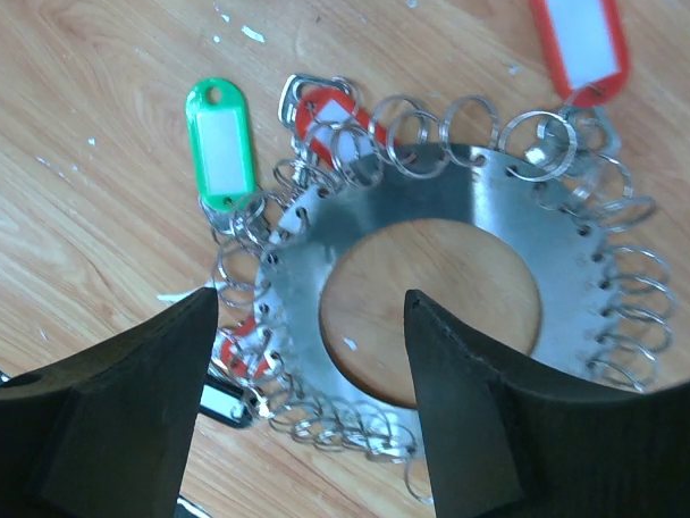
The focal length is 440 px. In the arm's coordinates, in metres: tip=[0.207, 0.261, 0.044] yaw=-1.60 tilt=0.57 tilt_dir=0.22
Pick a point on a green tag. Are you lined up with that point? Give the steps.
Green tag: pixel (216, 111)
Going straight down, the gripper lands at: (322, 269)
Error right in the picture: about -0.039 m
Error up in the picture: about 0.060 m
Picture right, in the arm's axes = (cos(yaw), sin(yaw)) = (cos(-1.60), sin(-1.60)) = (-0.029, -1.000)
Picture up, in the arm's axes = (-sin(yaw), cos(yaw)) = (1.000, -0.029)
Move = error right * picture right + error up * picture up = -0.039 * (-0.029, -1.000) + 0.060 * (1.000, -0.029) = (0.061, 0.037) m
Target = tip + move = (0.207, 0.261) + (0.061, 0.037) = (0.268, 0.298) m
Length of the move = sqrt(0.061^2 + 0.037^2) = 0.071 m
Lined up (within 0.02 m)? 0.071 >= 0.02, so no
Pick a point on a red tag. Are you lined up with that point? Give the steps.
Red tag: pixel (574, 9)
Going straight down, the gripper lands at: (322, 269)
Error right in the picture: about 0.079 m
Error up in the picture: about 0.091 m
Picture right, in the arm's axes = (cos(yaw), sin(yaw)) = (cos(-1.60), sin(-1.60)) = (-0.029, -1.000)
Picture up, in the arm's axes = (-sin(yaw), cos(yaw)) = (1.000, -0.029)
Move = error right * picture right + error up * picture up = 0.079 * (-0.029, -1.000) + 0.091 * (1.000, -0.029) = (0.089, -0.082) m
Target = tip + move = (0.207, 0.261) + (0.089, -0.082) = (0.296, 0.179) m
Length of the move = sqrt(0.089^2 + (-0.082)^2) = 0.121 m
Lined up (within 0.02 m)? 0.121 >= 0.02, so no
